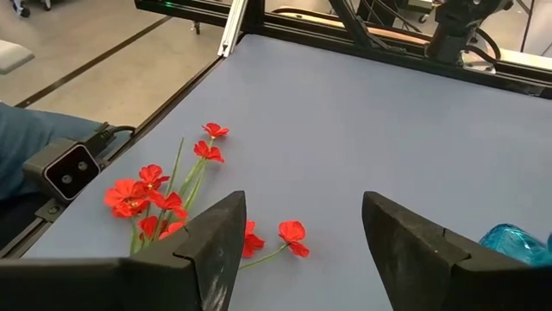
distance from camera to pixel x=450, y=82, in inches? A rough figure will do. Approximately 18 in.
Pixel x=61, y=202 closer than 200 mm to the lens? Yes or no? No
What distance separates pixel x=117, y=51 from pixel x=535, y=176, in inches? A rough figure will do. That's roughly 98 in.
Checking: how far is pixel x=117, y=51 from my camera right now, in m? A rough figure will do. I'd estimate 2.10 m.
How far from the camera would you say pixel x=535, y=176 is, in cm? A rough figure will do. Roughly 34 cm from the viewpoint.
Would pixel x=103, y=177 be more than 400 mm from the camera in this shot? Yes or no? No
